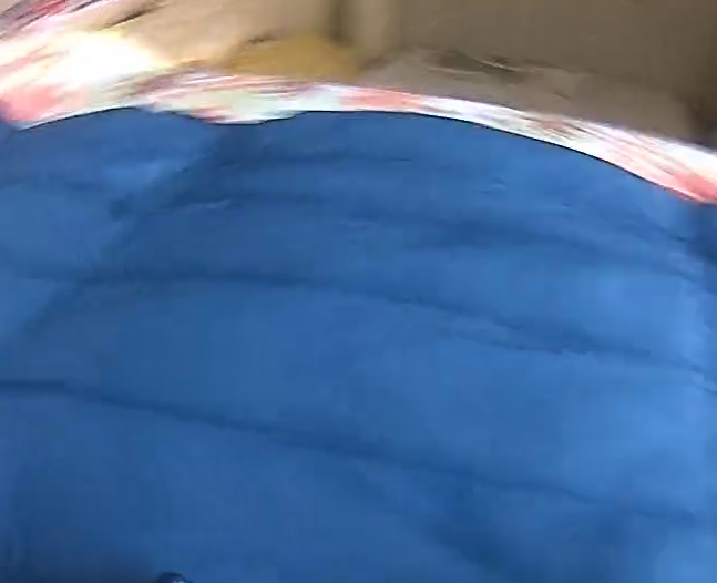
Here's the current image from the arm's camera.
Does the surface at (479, 216) lie farther from the camera than the surface at (442, 36)? Return a boolean. Answer: False
Distance of the surface at (248, 83) from the lens? Answer in cm. Reply in plain English. Answer: The depth of the surface at (248, 83) is 51.5 centimeters.
How far is the surface at (442, 36) located from the surface at (248, 83)? Answer in cm. Reply in plain English. Answer: The 3D distance between the surface at (442, 36) and the surface at (248, 83) comes to 73.3 centimeters.
what's the real distance the surface at (664, 447) to the surface at (479, 216)
Answer in cm. Reply in plain English. Answer: The direct distance between the surface at (664, 447) and the surface at (479, 216) works out to 10.2 centimeters.
At what distance from the camera does the surface at (585, 535) appear? Answer in cm. Reply in plain English. Answer: The depth of the surface at (585, 535) is 13.1 centimeters.
